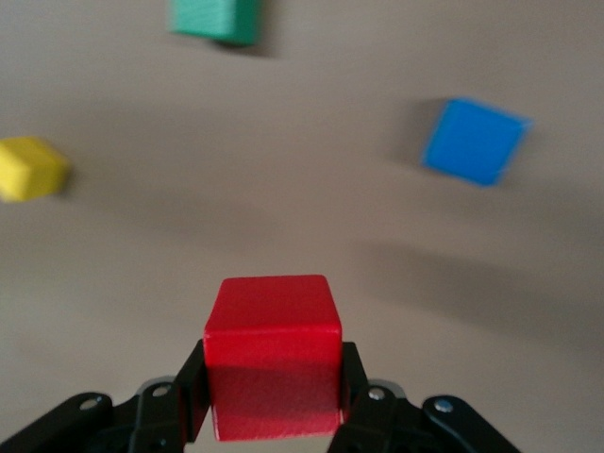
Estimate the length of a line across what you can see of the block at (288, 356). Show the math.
Physical span ≈ 4.9 cm
Opposite edges: (206, 360), (340, 354)
Span in the image = √((340 − 206)² + (360 − 354)²) = 134 px
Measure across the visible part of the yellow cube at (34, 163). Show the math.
Physical span ≈ 6.9 cm
Opposite edges: (34, 137), (34, 197)
Span in the image = 197 − 137 = 60 px
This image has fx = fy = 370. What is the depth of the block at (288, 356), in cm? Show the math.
Depth = focal length × physical span / span in the image = 370 × 4.9 / 134 = 13.5 cm
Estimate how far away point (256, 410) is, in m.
0.14
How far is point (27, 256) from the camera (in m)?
0.48
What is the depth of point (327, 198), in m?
0.34
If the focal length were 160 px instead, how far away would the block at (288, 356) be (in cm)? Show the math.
Depth = focal length × physical span / span in the image = 160 × 4.9 / 134 = 5.9 cm
